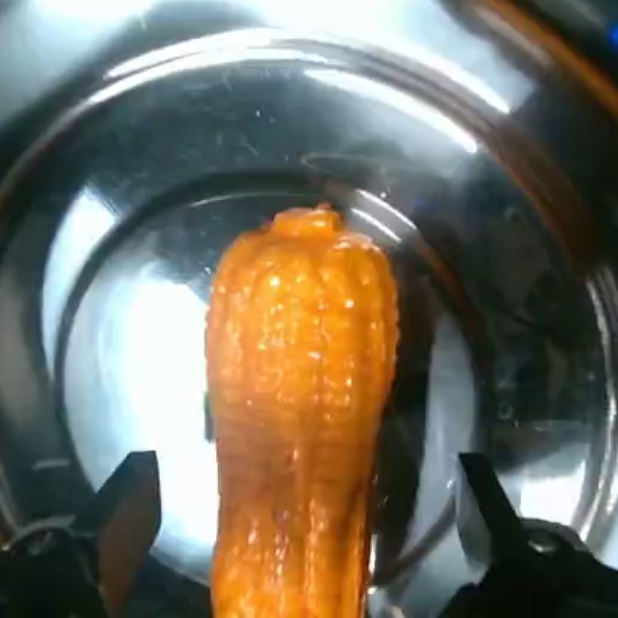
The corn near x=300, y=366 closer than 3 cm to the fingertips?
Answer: No
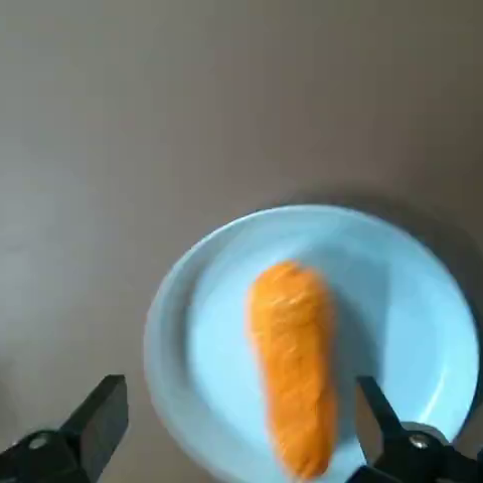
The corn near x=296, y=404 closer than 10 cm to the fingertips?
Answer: Yes
